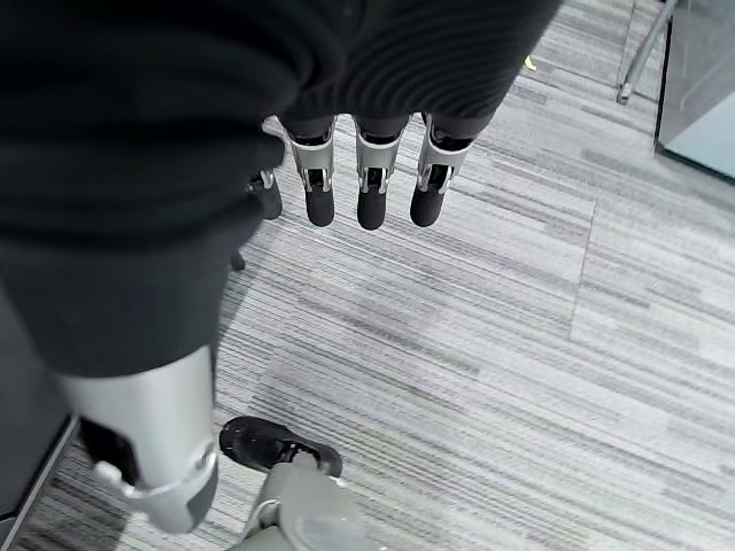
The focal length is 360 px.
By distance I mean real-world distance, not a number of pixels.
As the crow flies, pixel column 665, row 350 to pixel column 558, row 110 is 51 centimeters.
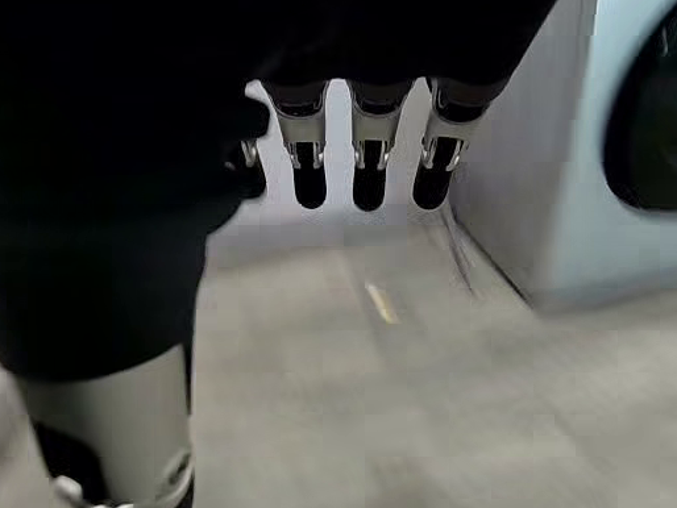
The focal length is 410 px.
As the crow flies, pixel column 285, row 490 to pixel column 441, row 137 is 61 centimeters.
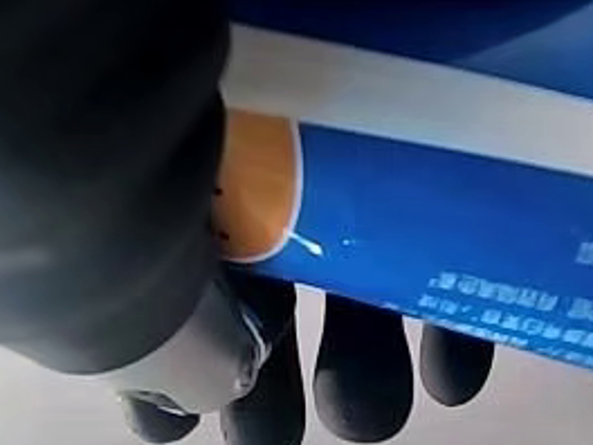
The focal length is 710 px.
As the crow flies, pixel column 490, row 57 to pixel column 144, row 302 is 4 centimeters.
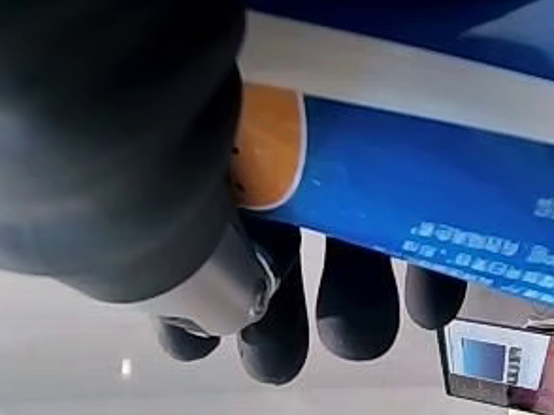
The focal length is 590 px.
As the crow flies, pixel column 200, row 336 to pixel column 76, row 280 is 4 centimeters.
